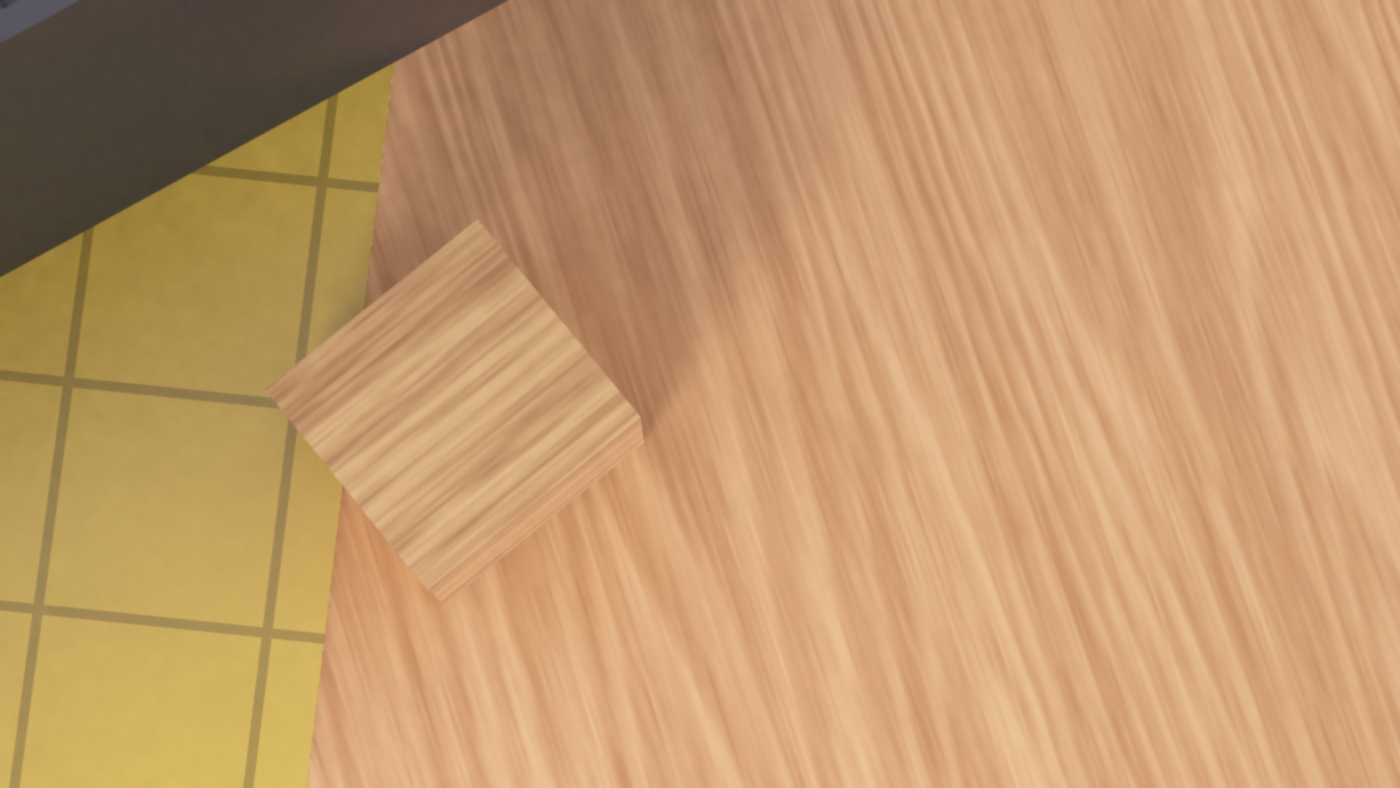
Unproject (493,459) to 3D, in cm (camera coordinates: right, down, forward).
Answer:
(-3.7, 1.2, 53.0)

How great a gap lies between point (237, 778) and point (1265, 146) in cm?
23.4

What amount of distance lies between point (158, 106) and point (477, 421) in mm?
80

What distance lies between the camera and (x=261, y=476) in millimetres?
568

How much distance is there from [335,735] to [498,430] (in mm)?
74

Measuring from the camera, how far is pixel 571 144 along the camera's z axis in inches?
22.75

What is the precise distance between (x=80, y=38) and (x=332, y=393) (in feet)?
0.288

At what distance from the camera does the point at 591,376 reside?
53.2 cm

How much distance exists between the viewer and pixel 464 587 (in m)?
0.564

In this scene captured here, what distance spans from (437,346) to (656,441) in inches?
2.23

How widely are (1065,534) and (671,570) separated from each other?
0.076 metres

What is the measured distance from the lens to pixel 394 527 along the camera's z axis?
528 mm

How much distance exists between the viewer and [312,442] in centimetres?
53.0

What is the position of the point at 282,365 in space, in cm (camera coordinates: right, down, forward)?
(-8.1, -0.6, 57.1)

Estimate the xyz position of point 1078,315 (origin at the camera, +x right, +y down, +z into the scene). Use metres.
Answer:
(0.074, -0.015, 0.573)

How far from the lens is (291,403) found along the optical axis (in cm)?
53.1

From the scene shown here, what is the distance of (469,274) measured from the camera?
535 mm

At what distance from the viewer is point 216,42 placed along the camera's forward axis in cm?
51.1
